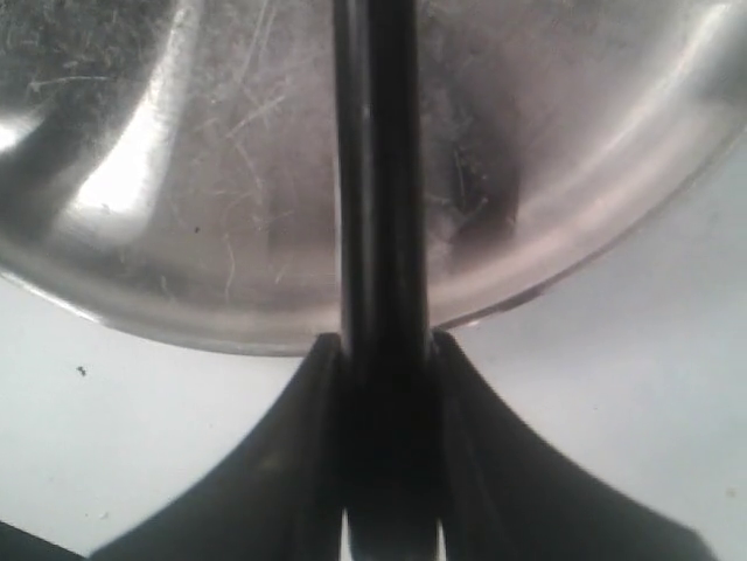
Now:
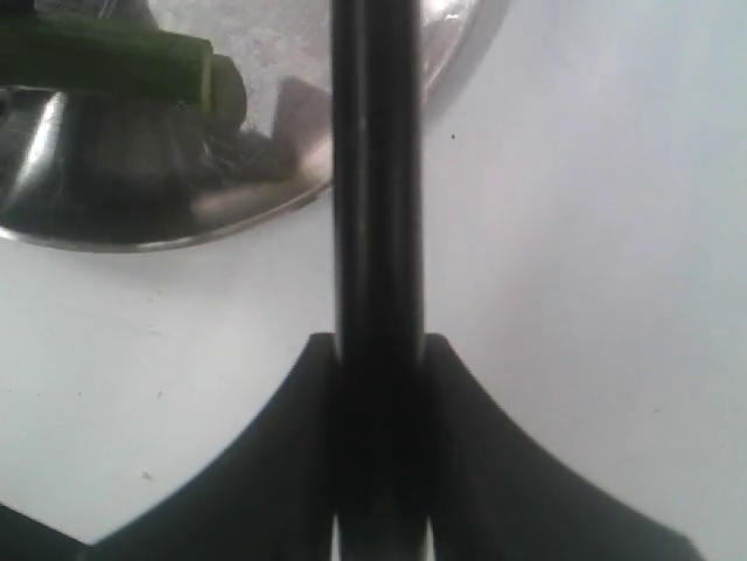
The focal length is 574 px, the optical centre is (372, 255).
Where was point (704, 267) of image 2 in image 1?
out of view
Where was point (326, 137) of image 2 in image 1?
[580, 191]
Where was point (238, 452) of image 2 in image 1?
on the gripper
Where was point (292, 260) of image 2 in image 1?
[523, 351]
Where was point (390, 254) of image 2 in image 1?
moved
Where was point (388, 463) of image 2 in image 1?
moved
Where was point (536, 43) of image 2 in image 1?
out of view
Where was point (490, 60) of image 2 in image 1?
out of view
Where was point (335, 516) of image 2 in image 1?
on the gripper
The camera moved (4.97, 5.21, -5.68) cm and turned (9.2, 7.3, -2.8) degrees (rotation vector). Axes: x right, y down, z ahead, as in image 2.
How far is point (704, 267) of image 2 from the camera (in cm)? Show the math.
In image 1: out of view, so can't triangulate
Depth ~ 21.5 cm
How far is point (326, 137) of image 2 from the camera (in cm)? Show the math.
In image 1: (580, 191)
Lens distortion: small
Corrected for the turn = (580, 191) rotated by (-9.2, -7.3, 2.8) degrees = (500, 292)
Shift in x = 500 - 326 = 174 px
Pixels from centre = 500 - 372 = 128 px
Depth = (focal length * move right - pixels from centre * move ahead) / shift = (574 * 4.97 - 128 * (-5.68)) / 174 = (2852.78 - (-727.04)) / 174 = 3579.82 / 174 = 20.6 cm
